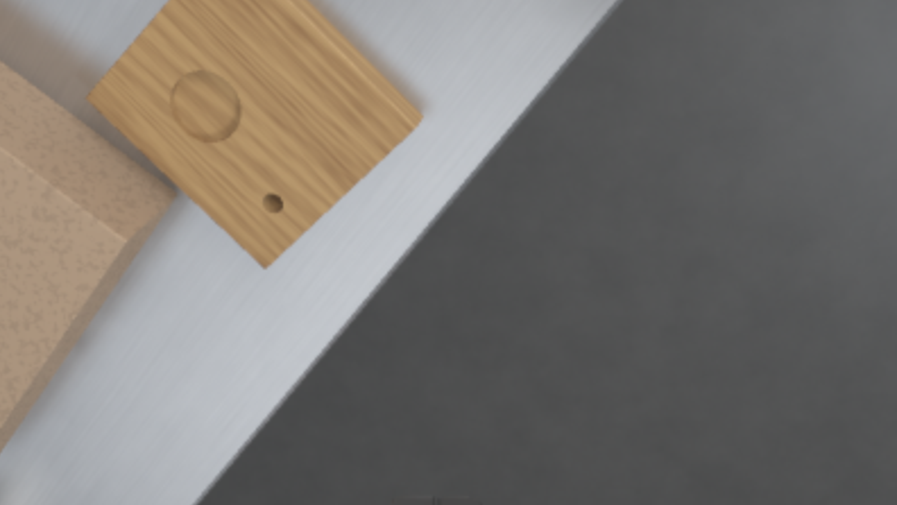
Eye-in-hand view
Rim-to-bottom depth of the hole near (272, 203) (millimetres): 10
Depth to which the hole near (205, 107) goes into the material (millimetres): 4
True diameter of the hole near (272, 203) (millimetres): 9
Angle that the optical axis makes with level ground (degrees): 62
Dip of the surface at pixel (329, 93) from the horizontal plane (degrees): 0
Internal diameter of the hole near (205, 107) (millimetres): 29
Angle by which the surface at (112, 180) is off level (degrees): 90
